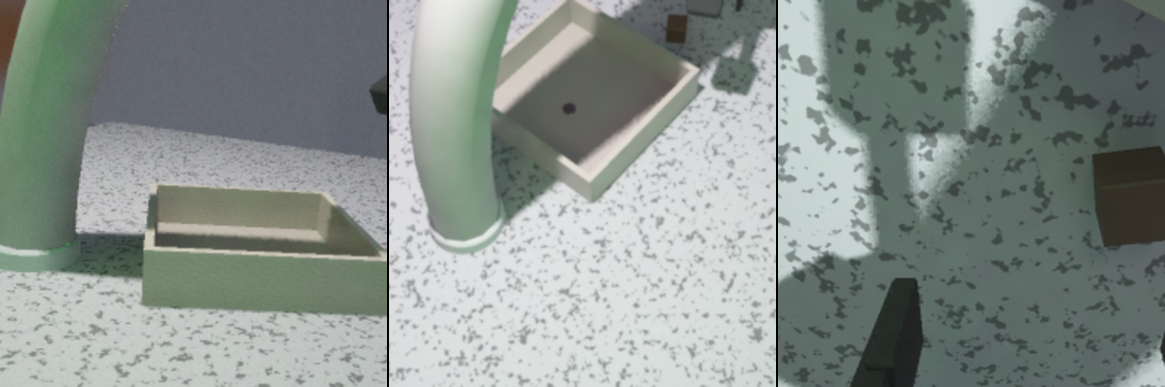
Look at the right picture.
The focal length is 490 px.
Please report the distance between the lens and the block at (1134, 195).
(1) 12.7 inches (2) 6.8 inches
(2)
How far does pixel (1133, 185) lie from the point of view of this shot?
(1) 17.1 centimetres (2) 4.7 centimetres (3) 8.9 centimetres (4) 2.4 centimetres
(1)
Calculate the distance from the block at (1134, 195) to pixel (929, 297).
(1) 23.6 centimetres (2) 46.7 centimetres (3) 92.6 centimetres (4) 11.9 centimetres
(4)
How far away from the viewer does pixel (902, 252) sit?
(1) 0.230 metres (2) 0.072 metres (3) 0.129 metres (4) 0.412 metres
(1)
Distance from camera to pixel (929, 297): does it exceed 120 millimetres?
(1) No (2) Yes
(2)
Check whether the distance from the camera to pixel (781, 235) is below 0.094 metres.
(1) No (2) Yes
(1)
